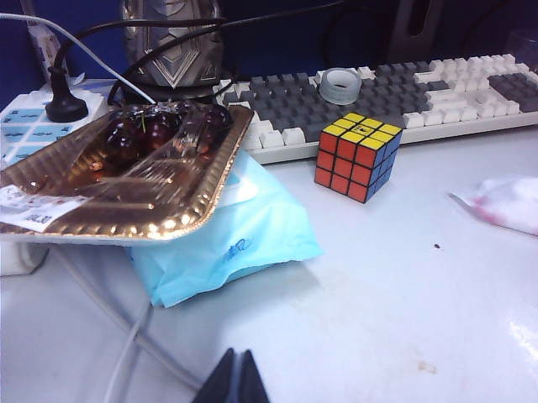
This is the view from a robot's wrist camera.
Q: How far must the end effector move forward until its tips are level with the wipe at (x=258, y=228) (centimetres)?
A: The fingertips would draw level with the wipe at (x=258, y=228) after a forward move of 14.4 centimetres.
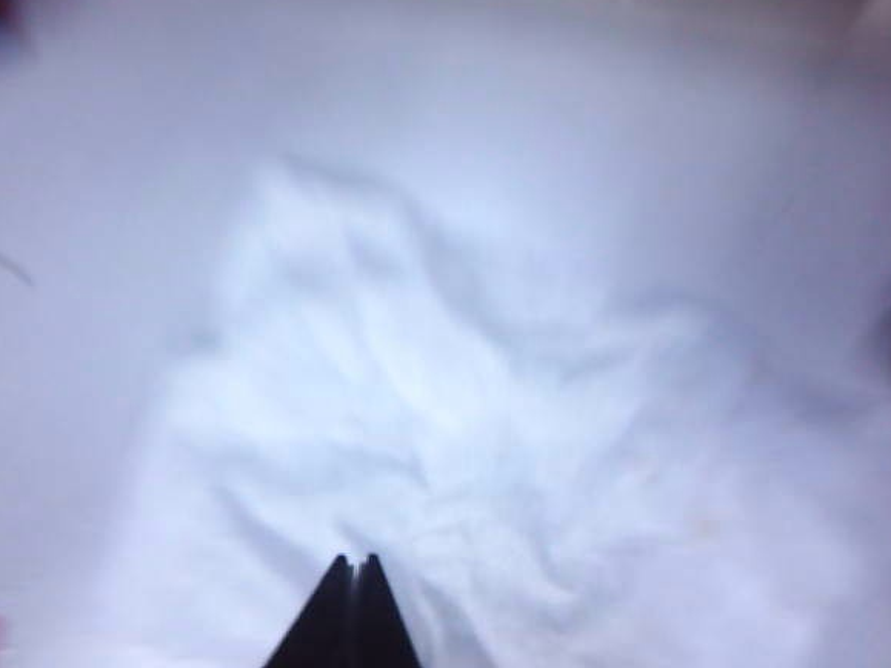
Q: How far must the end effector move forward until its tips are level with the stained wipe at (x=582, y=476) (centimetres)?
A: The fingertips would draw level with the stained wipe at (x=582, y=476) after a forward move of 7.9 centimetres.
